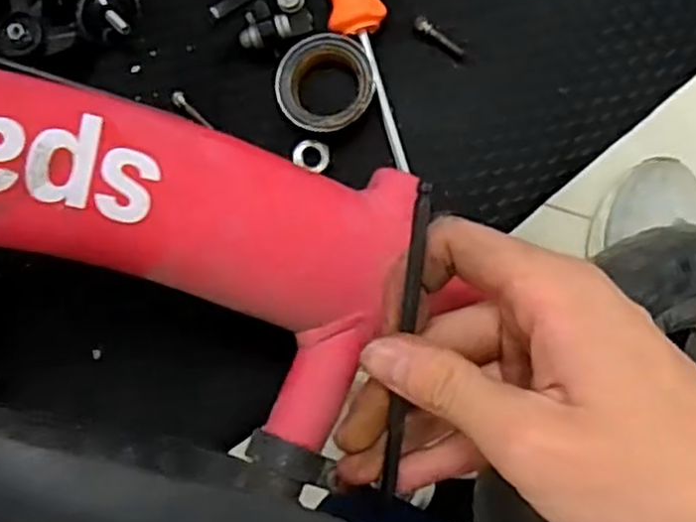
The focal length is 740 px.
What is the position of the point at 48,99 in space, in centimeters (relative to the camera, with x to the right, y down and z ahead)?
(-9.9, -5.3, 23.7)

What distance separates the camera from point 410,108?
33.3 centimetres

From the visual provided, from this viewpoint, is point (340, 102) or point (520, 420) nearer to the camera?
point (520, 420)

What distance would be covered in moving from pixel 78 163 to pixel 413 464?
0.504 ft

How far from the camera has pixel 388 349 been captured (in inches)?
9.53

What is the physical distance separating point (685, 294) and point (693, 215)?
39.6cm

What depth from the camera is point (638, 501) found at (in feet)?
0.65

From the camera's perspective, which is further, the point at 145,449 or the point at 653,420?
the point at 145,449

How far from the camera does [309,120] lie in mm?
327

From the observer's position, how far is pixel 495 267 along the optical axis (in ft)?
0.75

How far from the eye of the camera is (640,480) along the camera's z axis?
0.20 metres

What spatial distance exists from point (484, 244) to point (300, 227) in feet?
0.24

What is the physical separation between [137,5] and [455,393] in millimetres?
247

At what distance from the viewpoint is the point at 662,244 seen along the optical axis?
0.35 meters

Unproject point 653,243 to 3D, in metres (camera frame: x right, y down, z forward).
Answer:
(0.143, -0.008, 0.357)

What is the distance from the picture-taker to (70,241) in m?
0.24

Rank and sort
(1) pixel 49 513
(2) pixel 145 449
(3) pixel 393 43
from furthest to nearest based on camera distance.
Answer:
(3) pixel 393 43
(2) pixel 145 449
(1) pixel 49 513

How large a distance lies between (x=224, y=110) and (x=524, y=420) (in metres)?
0.21

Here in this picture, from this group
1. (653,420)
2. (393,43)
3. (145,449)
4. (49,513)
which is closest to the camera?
(653,420)

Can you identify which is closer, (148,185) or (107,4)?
(148,185)

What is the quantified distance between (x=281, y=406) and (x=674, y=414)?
142mm

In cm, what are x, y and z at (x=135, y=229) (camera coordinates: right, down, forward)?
(-7.3, -1.1, 24.9)

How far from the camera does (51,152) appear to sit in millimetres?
233
